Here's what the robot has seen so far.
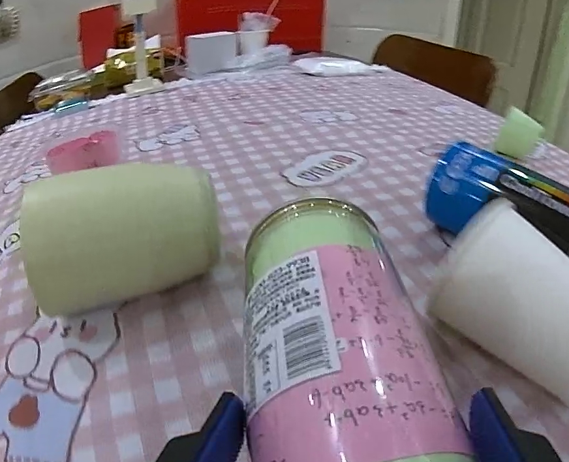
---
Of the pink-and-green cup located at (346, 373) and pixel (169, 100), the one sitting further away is pixel (169, 100).
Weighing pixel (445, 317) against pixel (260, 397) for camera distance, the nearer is pixel (260, 397).
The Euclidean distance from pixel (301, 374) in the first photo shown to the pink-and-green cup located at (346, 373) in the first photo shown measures 0.5 inches.
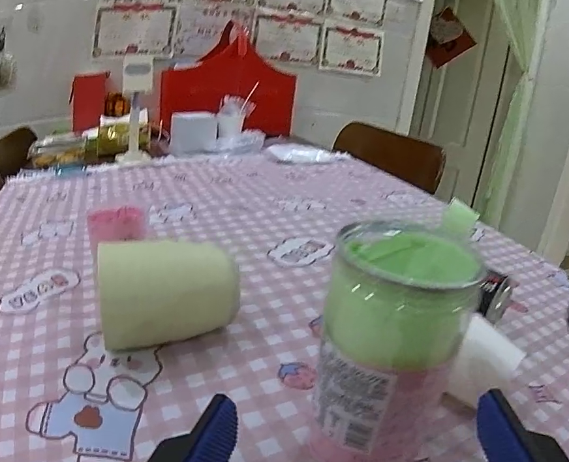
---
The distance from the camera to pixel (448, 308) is 5.7 inches.
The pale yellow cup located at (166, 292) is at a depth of 10.4 inches.
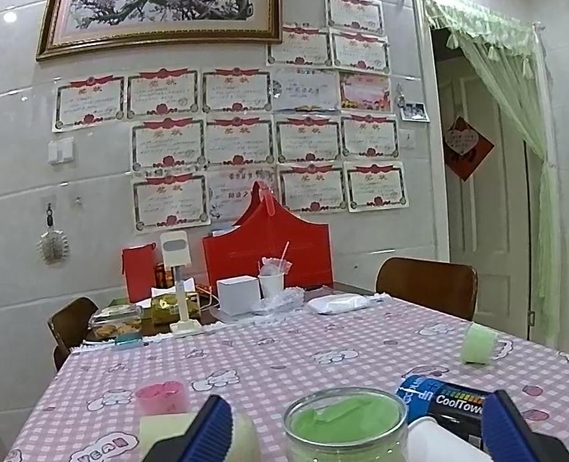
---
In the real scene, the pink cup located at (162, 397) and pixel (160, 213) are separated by 42.0 inches, point to point.
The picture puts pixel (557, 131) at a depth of 76.9 inches.
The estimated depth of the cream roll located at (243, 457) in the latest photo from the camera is 12.0 inches.
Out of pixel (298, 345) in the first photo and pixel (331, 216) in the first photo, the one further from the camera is pixel (331, 216) in the first photo.
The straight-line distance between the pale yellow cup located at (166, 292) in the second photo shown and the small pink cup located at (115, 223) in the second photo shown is 4.7 inches.
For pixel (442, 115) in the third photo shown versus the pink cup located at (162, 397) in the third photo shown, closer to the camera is the pink cup located at (162, 397) in the third photo shown.
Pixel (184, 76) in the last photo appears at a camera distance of 55.5 inches.
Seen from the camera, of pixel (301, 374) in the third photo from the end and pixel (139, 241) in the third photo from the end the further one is pixel (139, 241) in the third photo from the end.
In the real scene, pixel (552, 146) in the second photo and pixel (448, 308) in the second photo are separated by 91.4 inches, point to point.
